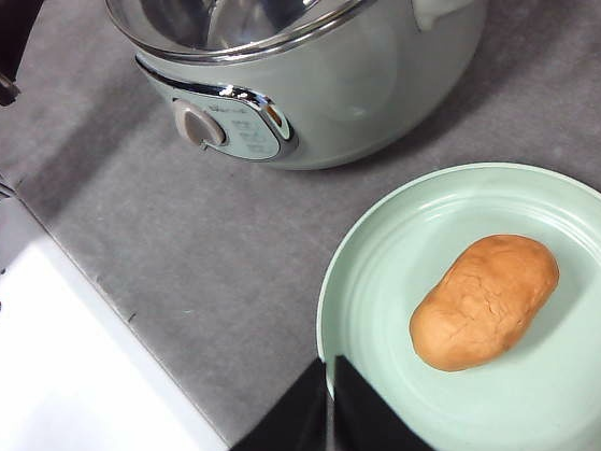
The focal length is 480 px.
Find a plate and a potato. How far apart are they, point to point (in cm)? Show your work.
Plate: pixel (578, 432), depth ≈ 26.4 cm
Potato: pixel (485, 302), depth ≈ 25.4 cm
Offset across the image ≈ 8.8 cm
Depth offset = 26.4 - 25.4 = 1.0 cm
Straight-line distance = √(offset across the image² + depth offset²) = √(8.8² + 1.0²) = 8.9 cm
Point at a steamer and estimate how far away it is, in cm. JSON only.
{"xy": [330, 97], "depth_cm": 28.7}
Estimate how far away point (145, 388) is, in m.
0.365
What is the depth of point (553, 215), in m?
0.305
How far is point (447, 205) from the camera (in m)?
0.327
